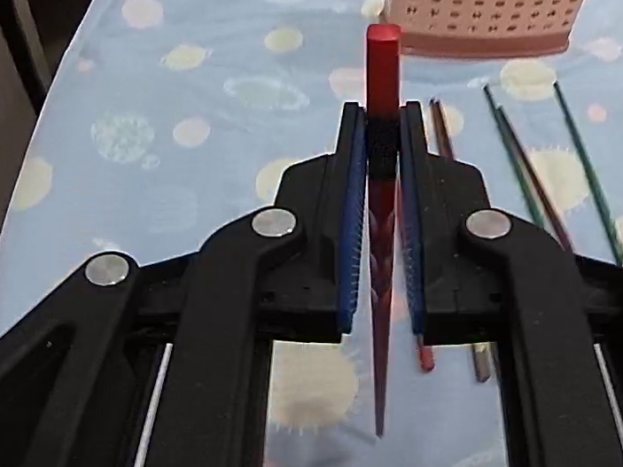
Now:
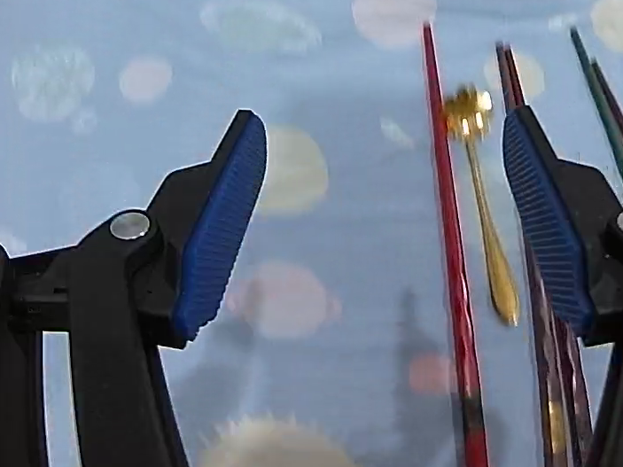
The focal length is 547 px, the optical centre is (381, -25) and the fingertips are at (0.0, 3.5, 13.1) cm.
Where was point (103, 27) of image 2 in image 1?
[154, 97]
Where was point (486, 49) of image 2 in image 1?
[423, 103]
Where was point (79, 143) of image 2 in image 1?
[149, 177]
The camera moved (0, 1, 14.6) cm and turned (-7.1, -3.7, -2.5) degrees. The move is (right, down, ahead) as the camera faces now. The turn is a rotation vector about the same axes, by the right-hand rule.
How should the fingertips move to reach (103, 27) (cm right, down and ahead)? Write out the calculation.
In image 1: (154, 97)
Lens distortion: large, but it has little effect on this depth
Without the rotation = (154, 97) rotated by (7.1, 3.7, 2.5) degrees = (195, 17)
Disparity in x = 195 − 103 = 92 px
Pixels from centre = 195 − 381 = -186 px
Depth = (focal length × move right − pixels from centre × move ahead) ÷ disparity = (547 × 0 − (-186) × 14.6) ÷ 92 = (0 − (-2715.6)) ÷ 92 = 2715.6 ÷ 92 = 29.5 cm
Right of the camera ≈ -16.6 cm
Down from the camera ≈ 3.1 cm
From the fingertips = (right, down, depth) − fingertips = (-16.6, 3.1, 29.5) − (0.0, 3.5, 13.1) = (-16.6, -0.4, 16.4) cm
Between the fingers? no
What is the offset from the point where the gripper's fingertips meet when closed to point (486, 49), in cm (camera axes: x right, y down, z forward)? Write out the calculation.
In image 1: (423, 103)
Lens distortion: small
Without the rotation = (423, 103) rotated by (7.1, 3.7, 2.5) degrees = (453, 36)
Disparity in x = 453 − 486 = -33 px
Pixels from centre = 453 − 381 = 72 px
Depth = (focal length × move right − pixels from centre × move ahead) ÷ disparity = (547 × 0 − 72 × 14.6) ÷ (-33) = (0 − 1051.2) ÷ (-33) = -1051.2 ÷ (-33) = 31.9 cm
Right of the camera = (x − centre x) × depth ÷ focal length = (486 − 381) × 31.9 ÷ 547 = 6.1 cm
Down from the camera = (y − centre y) × depth ÷ focal length = (49 − (-25)) × 31.9 ÷ 547 = 4.3 cm
From the fingertips = (right, down, depth) − fingertips = (6.1, 4.3, 31.9) − (0.0, 3.5, 13.1) = (6.1, 0.8, 18.8) cm
Between the fingers? no
